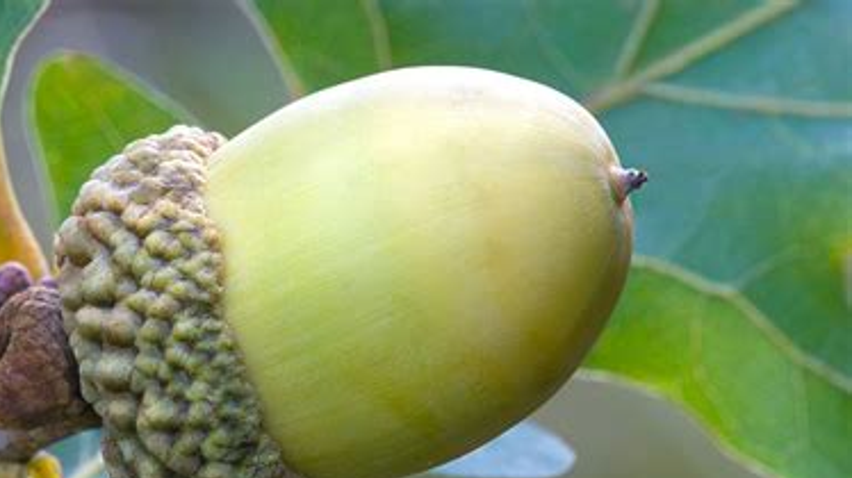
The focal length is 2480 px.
what depth is the acorn seen at (336, 294) at
103 mm
Estimate how far from the lens the surface at (734, 258) is.
131 mm
checking depth order, the surface at (780, 114) or the surface at (276, 306) nearer the camera?
the surface at (276, 306)
is the bumpy acorn cap seen at (174, 356) closer than 70 mm to the camera
Reply YES or NO.
NO
Can you tell how far the surface at (128, 331) is from the camera?
107 mm
